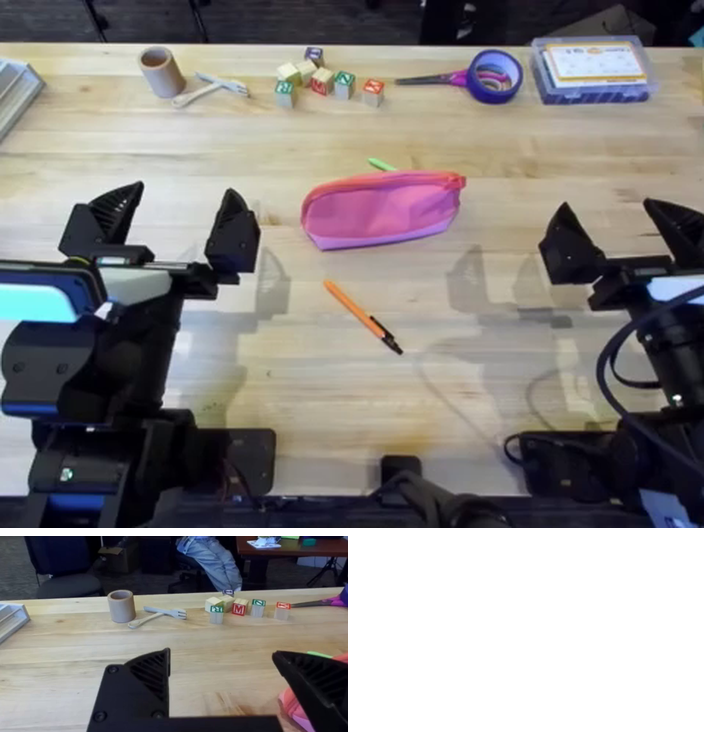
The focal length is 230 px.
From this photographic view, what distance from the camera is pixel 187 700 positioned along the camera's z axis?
36.3 cm

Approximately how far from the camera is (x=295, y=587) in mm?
2529

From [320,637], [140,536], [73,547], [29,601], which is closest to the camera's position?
[320,637]

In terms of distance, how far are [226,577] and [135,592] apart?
3.260ft

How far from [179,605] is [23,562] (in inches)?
142.77

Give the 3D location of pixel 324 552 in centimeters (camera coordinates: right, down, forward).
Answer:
(84.9, -46.0, 132.7)

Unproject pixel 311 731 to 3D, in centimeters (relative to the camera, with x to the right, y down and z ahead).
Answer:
(17.7, 12.6, 30.4)

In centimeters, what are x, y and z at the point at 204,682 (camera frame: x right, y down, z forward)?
(5.1, 8.2, 39.4)

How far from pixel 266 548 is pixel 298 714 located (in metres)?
1.267

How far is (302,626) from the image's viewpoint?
0.519 m

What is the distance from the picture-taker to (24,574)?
9.713 ft

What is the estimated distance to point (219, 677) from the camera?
403 mm

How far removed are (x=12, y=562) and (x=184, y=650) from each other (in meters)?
3.827

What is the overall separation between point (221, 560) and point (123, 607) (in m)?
1.714

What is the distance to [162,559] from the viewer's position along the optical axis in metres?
2.782

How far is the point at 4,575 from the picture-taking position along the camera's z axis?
2.949m

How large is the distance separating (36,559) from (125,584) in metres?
0.999

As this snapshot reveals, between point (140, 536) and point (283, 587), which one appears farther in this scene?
point (140, 536)

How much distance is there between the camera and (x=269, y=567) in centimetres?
298.9

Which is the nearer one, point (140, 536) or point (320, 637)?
point (320, 637)

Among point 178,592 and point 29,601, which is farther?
point 178,592

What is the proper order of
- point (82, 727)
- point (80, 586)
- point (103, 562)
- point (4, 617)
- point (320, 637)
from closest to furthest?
point (82, 727), point (320, 637), point (4, 617), point (80, 586), point (103, 562)

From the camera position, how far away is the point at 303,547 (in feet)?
4.571
